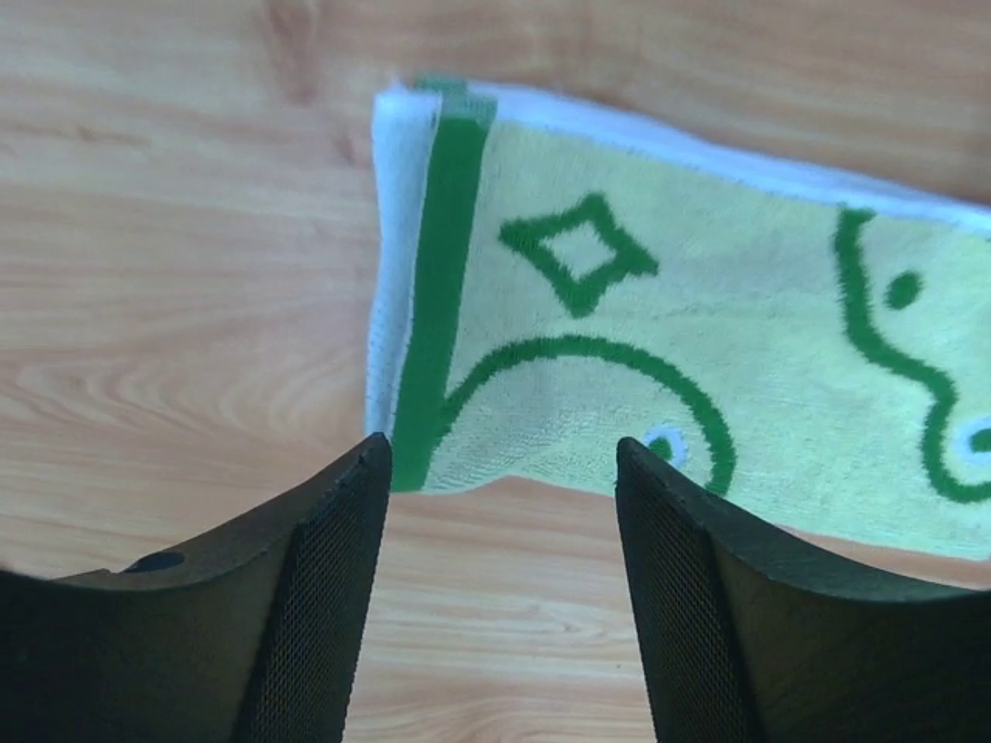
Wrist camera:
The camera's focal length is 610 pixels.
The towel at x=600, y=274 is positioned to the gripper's right.
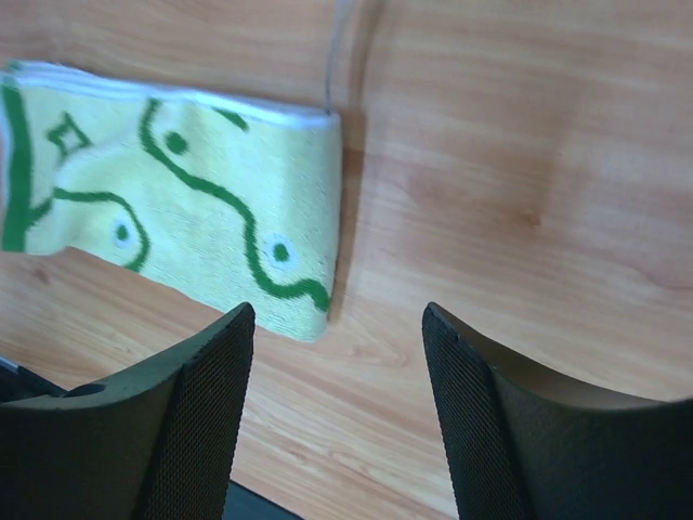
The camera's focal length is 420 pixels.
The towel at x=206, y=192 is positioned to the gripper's left.
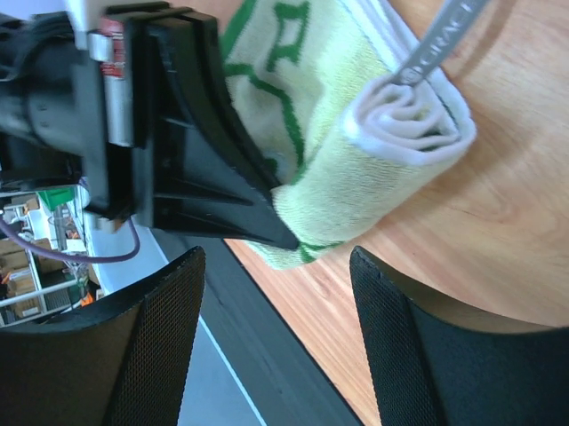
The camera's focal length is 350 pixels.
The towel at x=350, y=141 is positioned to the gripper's right.
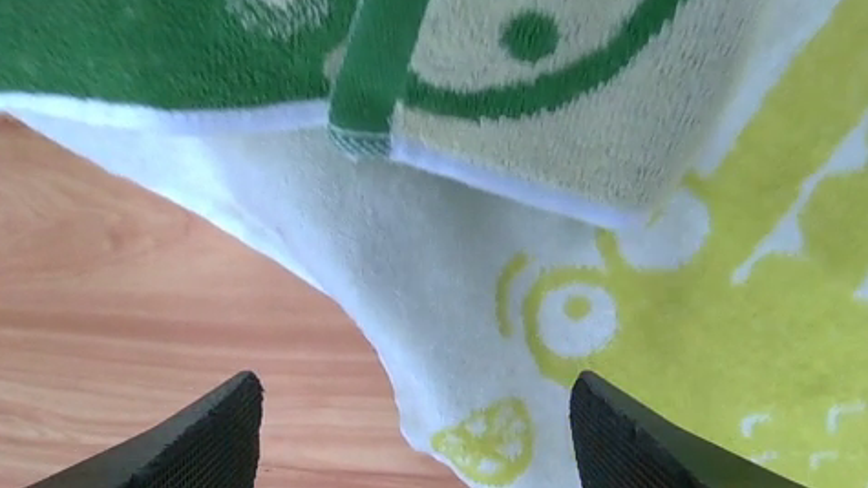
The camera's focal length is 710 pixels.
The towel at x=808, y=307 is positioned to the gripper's right.
